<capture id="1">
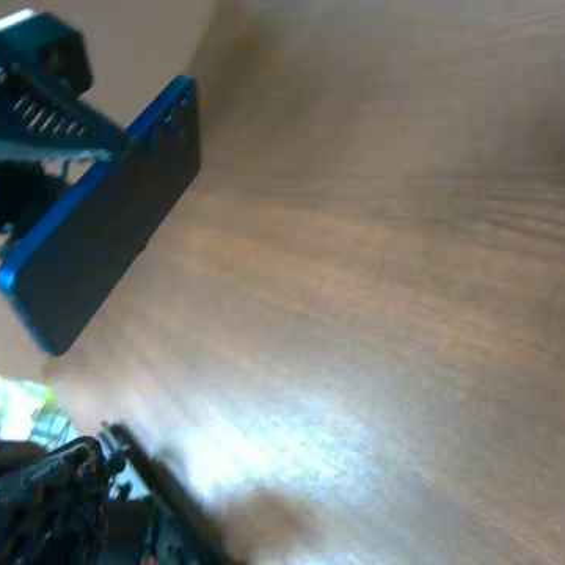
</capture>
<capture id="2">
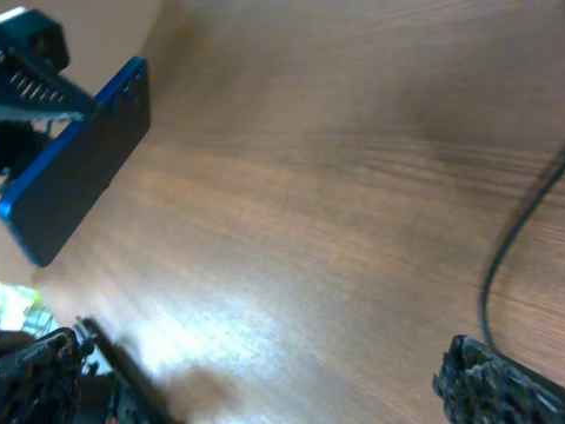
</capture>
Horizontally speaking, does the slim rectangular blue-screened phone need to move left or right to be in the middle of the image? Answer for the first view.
Right.
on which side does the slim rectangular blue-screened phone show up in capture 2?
Left.
